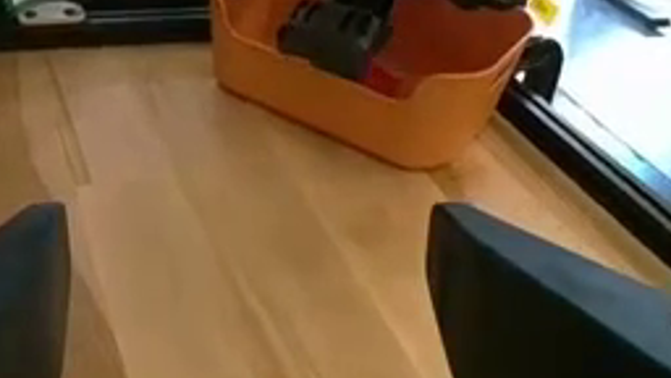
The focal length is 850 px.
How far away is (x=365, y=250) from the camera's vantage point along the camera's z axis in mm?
491

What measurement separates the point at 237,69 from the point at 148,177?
0.116m

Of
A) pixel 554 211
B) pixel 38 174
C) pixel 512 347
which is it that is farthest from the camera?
pixel 554 211

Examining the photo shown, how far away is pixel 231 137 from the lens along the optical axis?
55.7 cm

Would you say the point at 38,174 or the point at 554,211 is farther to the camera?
the point at 554,211

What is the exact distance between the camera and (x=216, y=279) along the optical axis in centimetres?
44.5

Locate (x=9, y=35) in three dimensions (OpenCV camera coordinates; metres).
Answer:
(-0.238, -0.111, 0.588)

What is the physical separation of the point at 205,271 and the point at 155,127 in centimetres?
13.9

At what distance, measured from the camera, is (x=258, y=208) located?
19.67 inches

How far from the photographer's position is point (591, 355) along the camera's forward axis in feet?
0.257

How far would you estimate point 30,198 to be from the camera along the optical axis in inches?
18.34

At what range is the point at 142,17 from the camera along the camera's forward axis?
63.6cm

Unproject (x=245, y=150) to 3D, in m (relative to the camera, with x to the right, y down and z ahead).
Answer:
(-0.059, -0.024, 0.546)

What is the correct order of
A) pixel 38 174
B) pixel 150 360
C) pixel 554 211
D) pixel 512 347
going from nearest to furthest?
1. pixel 512 347
2. pixel 150 360
3. pixel 38 174
4. pixel 554 211

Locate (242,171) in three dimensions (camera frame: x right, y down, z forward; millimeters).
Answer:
(-58, -11, 526)

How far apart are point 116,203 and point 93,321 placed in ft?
0.306

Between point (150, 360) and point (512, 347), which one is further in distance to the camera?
point (150, 360)

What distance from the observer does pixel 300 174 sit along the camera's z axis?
538 millimetres

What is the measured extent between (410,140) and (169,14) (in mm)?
226

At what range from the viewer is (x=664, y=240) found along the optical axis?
0.538 metres

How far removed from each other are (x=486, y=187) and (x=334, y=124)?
4.01 inches

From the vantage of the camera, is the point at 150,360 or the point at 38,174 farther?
the point at 38,174

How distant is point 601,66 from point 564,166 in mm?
2434
